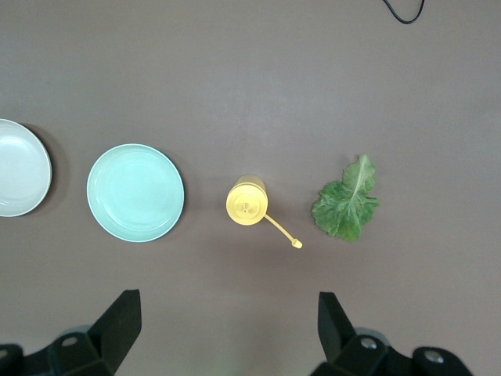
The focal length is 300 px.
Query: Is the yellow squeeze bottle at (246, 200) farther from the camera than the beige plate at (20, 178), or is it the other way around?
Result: The beige plate
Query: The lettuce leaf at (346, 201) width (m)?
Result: Roughly 0.107 metres
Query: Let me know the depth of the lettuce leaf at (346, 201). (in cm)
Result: Roughly 58.8 centimetres
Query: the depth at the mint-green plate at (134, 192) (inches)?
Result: Roughly 24.4 inches
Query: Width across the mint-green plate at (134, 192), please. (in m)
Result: Roughly 0.199 metres
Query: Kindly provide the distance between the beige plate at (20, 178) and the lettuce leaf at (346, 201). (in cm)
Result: Roughly 66.4 centimetres
